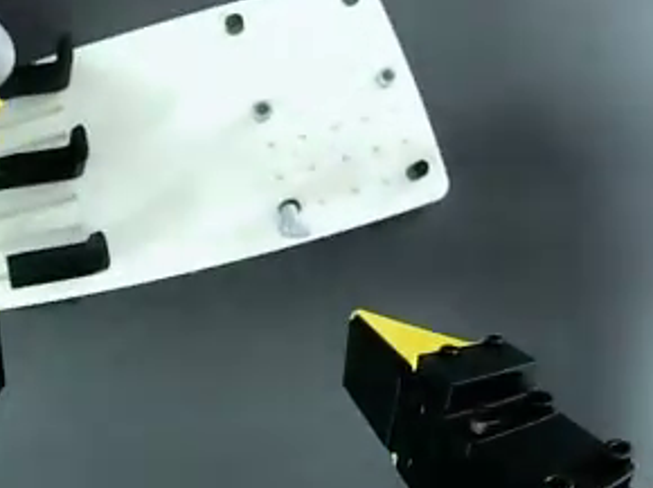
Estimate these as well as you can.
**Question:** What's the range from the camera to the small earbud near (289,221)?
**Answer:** That's 24.2 cm.

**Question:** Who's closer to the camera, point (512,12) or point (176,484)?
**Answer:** The nearer one is point (176,484).

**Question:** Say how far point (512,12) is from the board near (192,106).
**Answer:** Somewhere around 24.7 cm.

